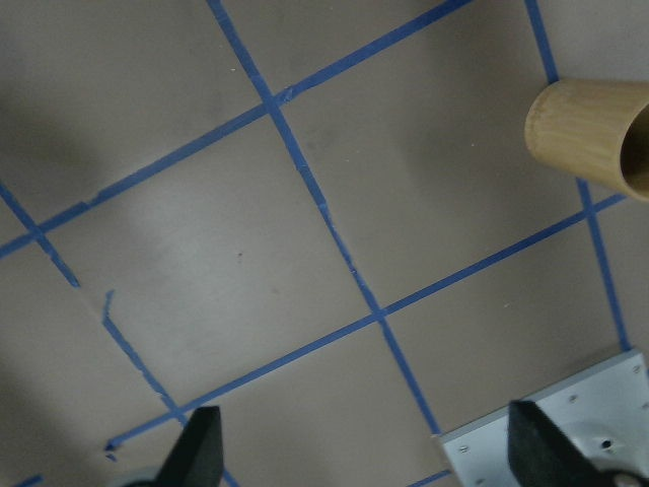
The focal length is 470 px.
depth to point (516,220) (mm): 476
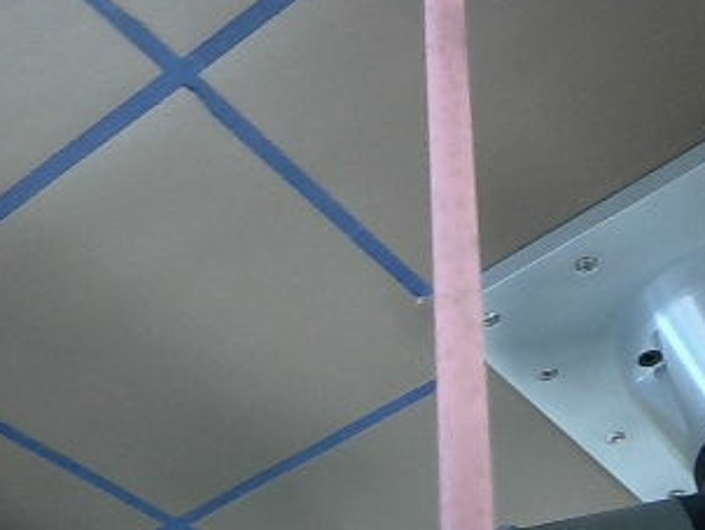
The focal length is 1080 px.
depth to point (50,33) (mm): 451
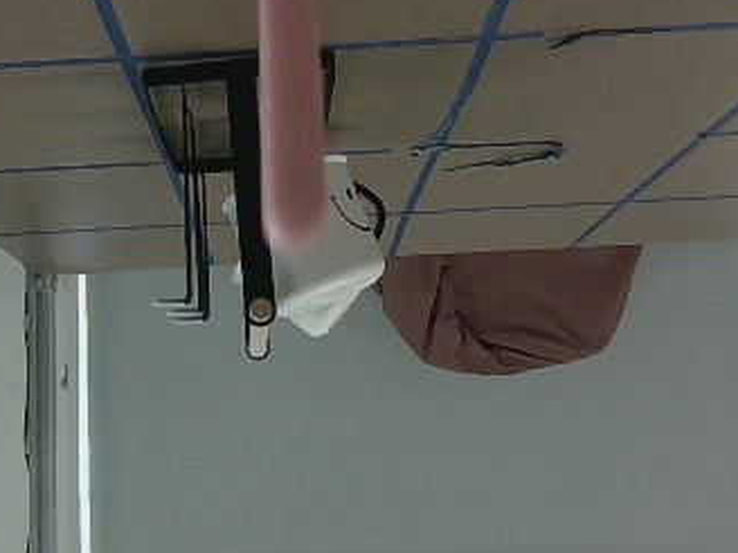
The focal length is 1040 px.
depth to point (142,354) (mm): 2503
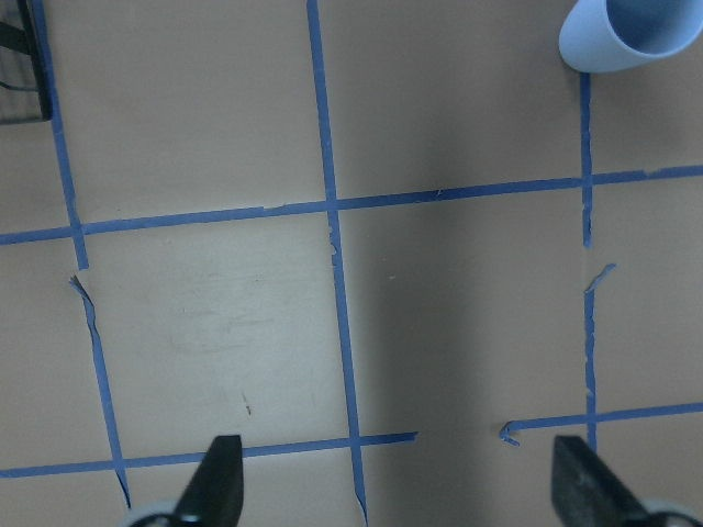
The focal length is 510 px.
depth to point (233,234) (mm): 481
